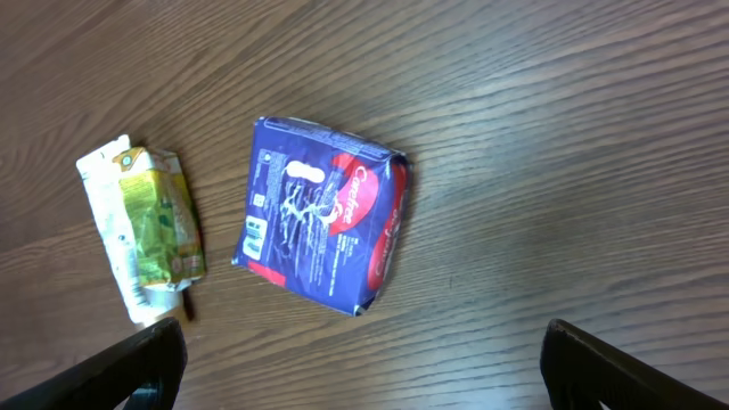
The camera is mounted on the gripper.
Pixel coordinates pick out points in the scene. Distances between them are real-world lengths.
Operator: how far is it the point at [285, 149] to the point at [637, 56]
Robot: 9.7 inches
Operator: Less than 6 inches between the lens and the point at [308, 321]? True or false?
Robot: false
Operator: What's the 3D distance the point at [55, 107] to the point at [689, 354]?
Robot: 26.2 inches
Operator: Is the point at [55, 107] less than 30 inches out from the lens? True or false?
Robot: true
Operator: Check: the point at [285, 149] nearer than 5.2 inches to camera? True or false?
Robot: false
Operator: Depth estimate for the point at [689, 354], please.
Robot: 9.8 inches
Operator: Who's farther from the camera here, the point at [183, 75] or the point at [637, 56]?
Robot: the point at [183, 75]
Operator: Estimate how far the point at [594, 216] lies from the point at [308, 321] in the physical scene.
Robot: 10.1 inches
